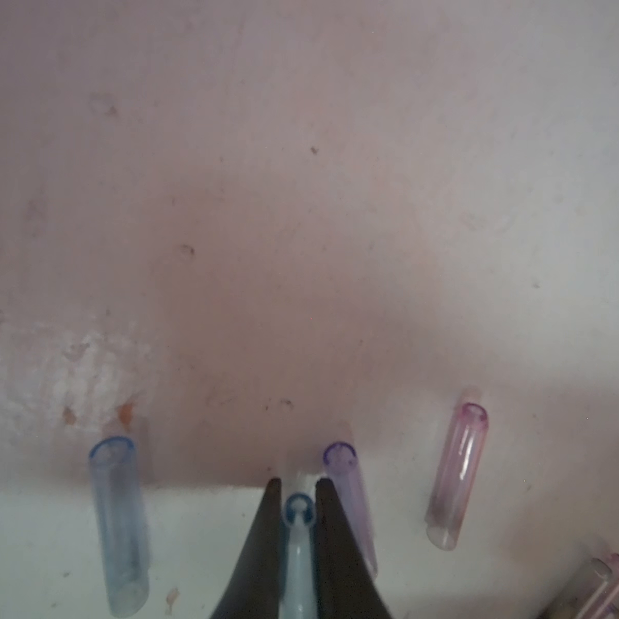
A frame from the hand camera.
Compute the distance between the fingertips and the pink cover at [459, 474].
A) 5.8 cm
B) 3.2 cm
A
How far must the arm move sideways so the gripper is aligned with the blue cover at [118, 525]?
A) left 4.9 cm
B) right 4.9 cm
A
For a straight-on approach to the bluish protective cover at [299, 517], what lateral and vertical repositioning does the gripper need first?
Right 0.1 cm, down 0.3 cm
